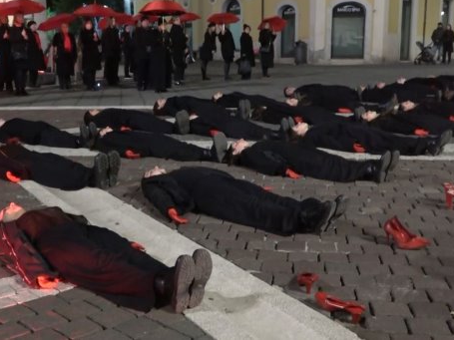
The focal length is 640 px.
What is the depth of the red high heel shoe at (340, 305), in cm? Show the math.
Edge pixels: (314, 298), (363, 315)
Real size across the view ≈ 24.1 cm
Size in pixels = √((363 - 314)² + (315 - 298)²) = 52 px
Depth = focal length × real size / size in pixels = 640 × 24.1 / 52 = 296.6 cm
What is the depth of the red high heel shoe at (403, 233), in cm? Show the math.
Edge pixels: (386, 220), (424, 248)
Real size across the view ≈ 28.1 cm
Size in pixels = √((424 - 386)² + (248 - 220)²) = 47 px
Depth = focal length × real size / size in pixels = 640 × 28.1 / 47 = 382.6 cm
